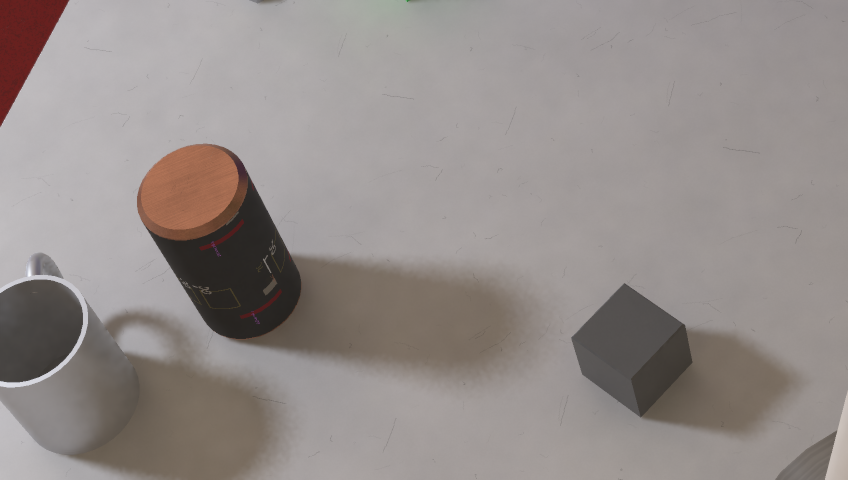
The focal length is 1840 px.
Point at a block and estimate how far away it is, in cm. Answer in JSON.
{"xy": [632, 349], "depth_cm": 101.3}
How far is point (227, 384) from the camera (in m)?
1.11
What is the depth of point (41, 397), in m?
1.05
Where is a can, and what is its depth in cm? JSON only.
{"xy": [219, 240], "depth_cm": 103.7}
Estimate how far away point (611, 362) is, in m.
1.01
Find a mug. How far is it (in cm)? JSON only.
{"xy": [80, 383], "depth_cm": 105.8}
